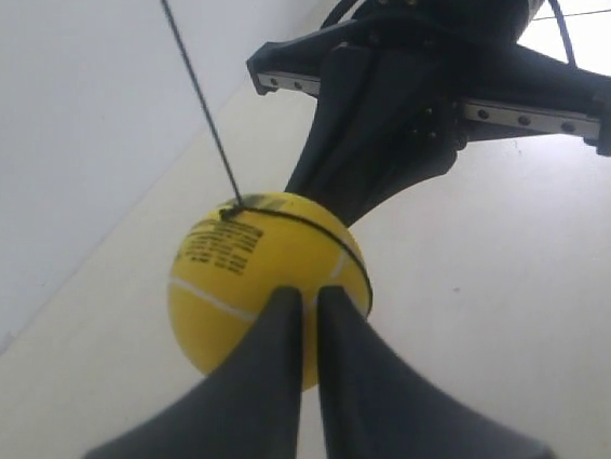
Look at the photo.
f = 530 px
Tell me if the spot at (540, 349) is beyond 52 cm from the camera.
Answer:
No
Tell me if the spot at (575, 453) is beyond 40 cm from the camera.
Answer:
No
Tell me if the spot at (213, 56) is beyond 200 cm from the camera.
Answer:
No
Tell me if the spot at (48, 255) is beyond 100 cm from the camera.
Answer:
No
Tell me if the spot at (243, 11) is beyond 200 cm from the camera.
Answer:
No
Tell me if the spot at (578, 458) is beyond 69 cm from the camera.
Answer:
No
